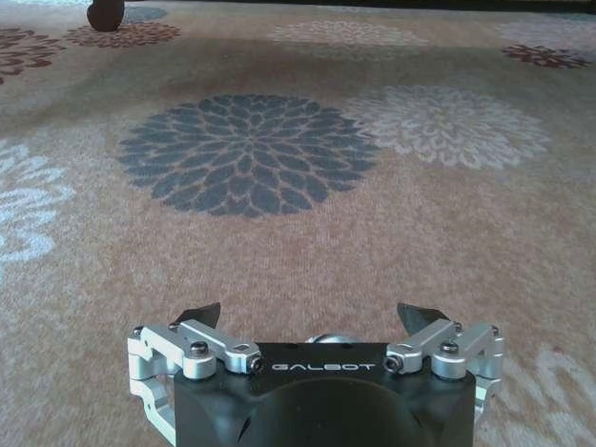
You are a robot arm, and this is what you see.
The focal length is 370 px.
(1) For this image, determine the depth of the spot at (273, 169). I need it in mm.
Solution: Approx. 510 mm
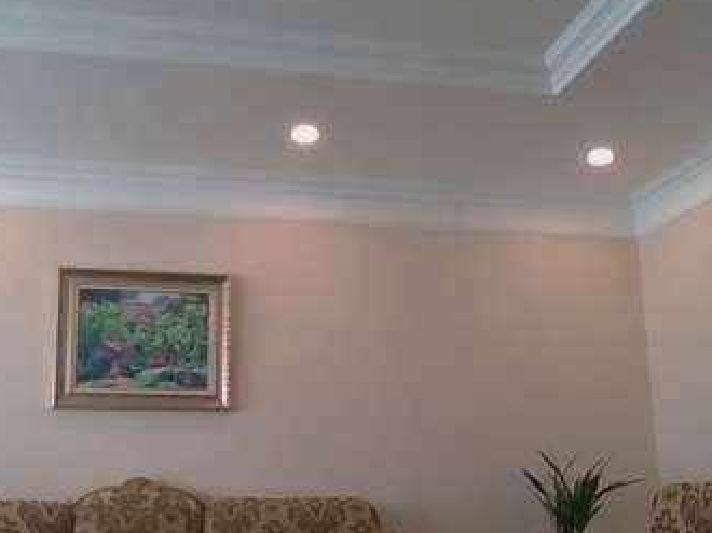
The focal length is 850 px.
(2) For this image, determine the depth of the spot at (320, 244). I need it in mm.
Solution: Approx. 4092 mm
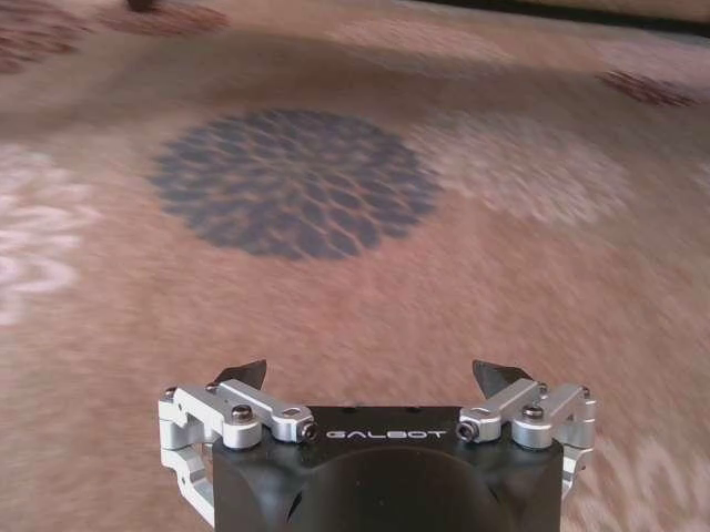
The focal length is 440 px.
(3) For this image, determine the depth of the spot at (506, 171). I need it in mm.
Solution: Approx. 639 mm
